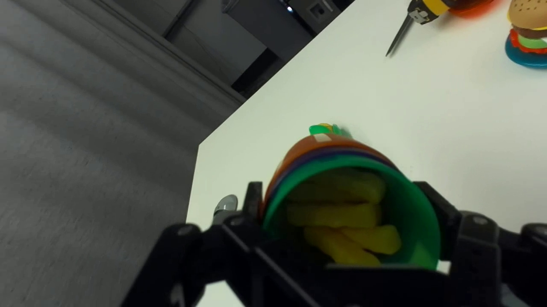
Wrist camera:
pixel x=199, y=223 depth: 73 cm
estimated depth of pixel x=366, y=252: 16 cm
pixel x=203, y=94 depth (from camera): 198 cm
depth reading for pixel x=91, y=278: 97 cm
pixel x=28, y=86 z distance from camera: 118 cm
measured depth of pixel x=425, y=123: 40 cm
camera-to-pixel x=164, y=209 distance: 129 cm
